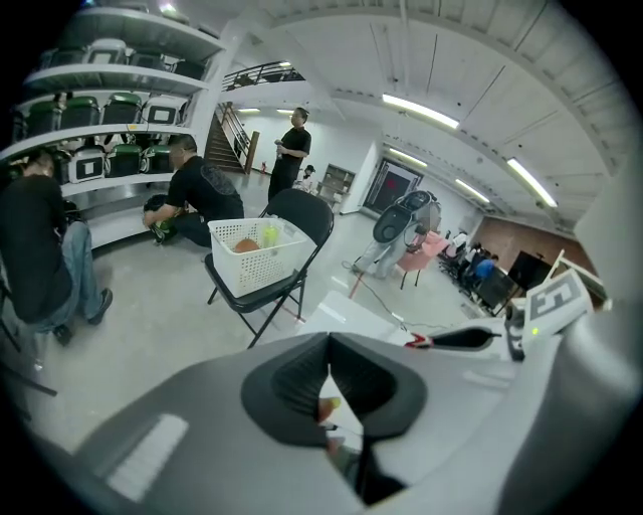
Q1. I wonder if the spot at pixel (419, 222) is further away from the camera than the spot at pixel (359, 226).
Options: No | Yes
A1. No

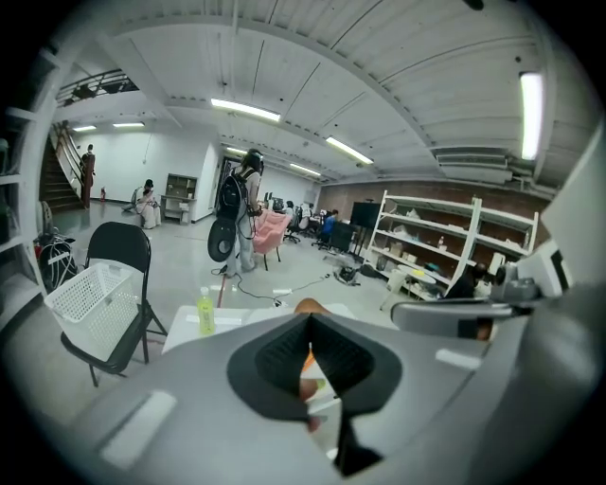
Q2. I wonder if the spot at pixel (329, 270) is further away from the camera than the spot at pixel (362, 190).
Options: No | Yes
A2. No

